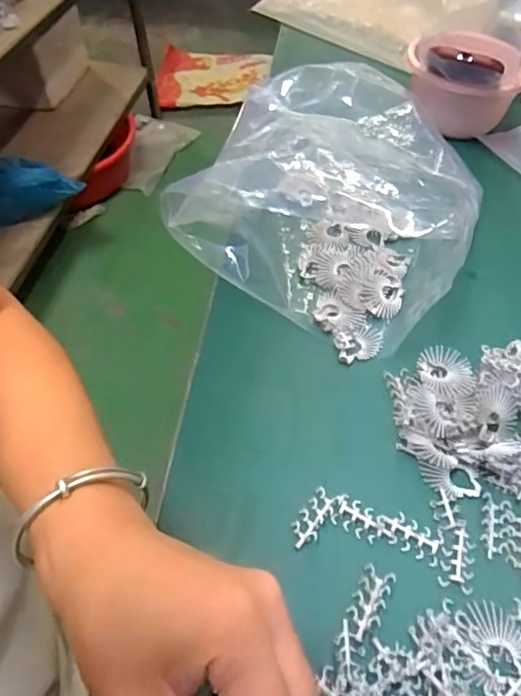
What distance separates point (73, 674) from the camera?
0.409 meters

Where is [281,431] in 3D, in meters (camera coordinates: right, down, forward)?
(0.018, 0.056, 0.417)

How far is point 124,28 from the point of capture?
222.3 cm

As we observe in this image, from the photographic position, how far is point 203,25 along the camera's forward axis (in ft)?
7.223

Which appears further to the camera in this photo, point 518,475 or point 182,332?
point 182,332

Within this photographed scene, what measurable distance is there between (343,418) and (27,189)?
106.4 cm

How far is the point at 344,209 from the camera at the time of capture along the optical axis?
548mm

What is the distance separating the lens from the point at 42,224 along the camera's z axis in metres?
1.315

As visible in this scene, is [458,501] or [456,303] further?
[456,303]

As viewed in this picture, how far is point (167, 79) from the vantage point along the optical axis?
2.013 meters

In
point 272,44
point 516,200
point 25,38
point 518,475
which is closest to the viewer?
point 518,475

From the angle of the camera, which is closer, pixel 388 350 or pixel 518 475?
pixel 518 475

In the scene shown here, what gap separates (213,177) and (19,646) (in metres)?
0.306

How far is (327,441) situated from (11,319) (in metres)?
0.226

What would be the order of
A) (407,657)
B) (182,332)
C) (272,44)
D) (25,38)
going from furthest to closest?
(272,44)
(182,332)
(25,38)
(407,657)

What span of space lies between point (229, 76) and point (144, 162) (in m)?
0.556

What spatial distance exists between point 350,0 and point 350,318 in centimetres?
67.1

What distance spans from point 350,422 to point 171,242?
119.5 cm

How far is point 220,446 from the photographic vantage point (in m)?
0.410

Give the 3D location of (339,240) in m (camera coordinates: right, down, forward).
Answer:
(0.080, -0.110, 0.531)

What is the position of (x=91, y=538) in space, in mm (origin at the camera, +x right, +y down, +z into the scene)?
(-67, 73, 247)

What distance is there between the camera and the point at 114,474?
0.919 feet

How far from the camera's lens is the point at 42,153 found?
1.591 metres
